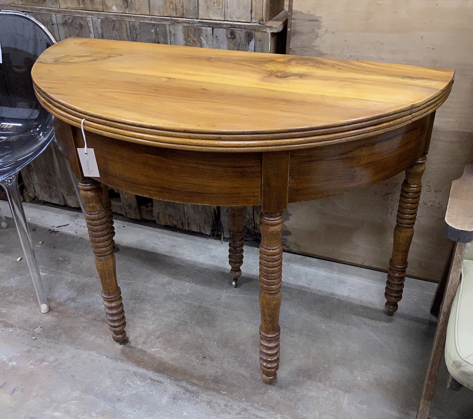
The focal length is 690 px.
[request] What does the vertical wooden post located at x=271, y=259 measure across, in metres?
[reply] around 0.06 m
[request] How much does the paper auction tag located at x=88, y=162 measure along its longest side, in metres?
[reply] around 0.08 m
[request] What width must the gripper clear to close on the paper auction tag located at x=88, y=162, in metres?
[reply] around 0.04 m
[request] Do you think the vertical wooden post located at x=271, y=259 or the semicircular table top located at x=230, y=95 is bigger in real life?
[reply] the semicircular table top
